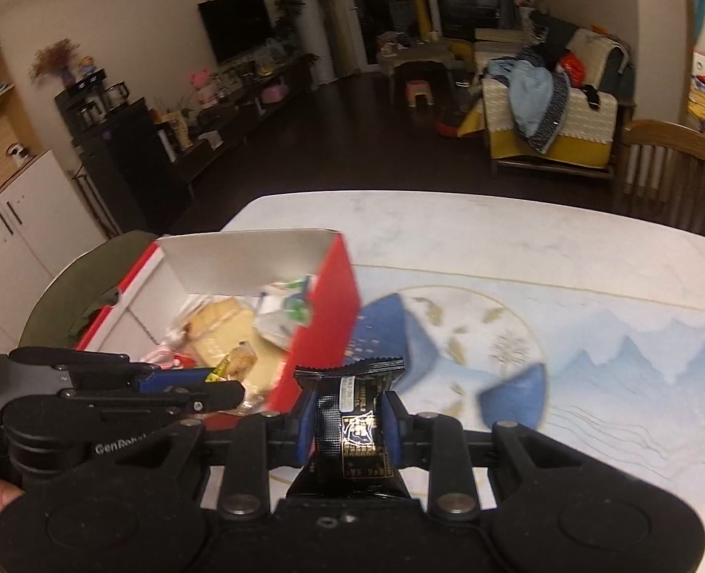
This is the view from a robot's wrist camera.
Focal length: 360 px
What distance is the point at (x=221, y=320) from the camera at? I need it in m. Number only. Answer: 0.41
distance camera the point at (x=379, y=148)
I need it in m. Number only. Answer: 2.40
How far does the point at (x=396, y=147) lie from the point of view of this shot? I need it in m. Number only. Answer: 2.38
For this image, is the point at (x=513, y=389) less than 0.75 m away from the camera? Reply YES or NO. Answer: YES
Distance between the point at (x=396, y=147) and the point at (x=532, y=189) please
I need it in m. Number only. Answer: 1.01
